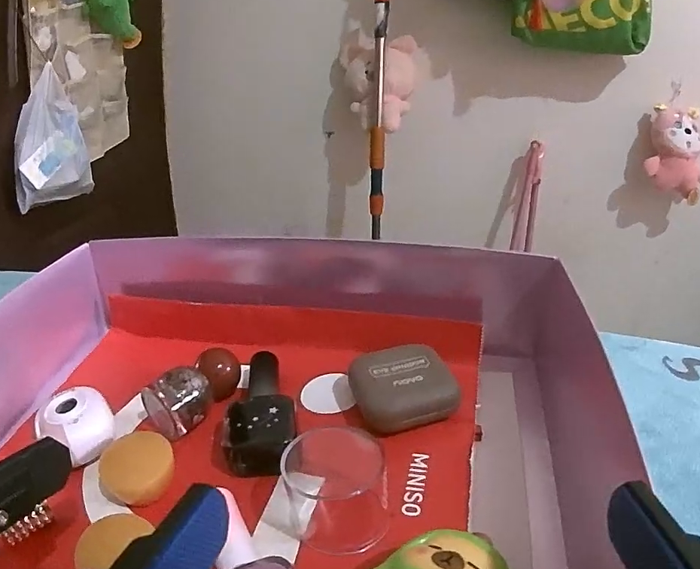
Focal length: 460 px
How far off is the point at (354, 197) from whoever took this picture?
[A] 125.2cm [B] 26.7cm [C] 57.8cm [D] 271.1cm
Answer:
[A]
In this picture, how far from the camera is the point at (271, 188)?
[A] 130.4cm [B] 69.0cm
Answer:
[A]
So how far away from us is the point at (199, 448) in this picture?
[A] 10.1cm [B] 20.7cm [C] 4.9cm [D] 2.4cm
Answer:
[B]
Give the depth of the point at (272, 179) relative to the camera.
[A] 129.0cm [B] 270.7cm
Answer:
[A]
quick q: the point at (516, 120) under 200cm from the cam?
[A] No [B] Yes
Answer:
[B]
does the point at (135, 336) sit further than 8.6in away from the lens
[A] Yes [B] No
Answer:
[A]
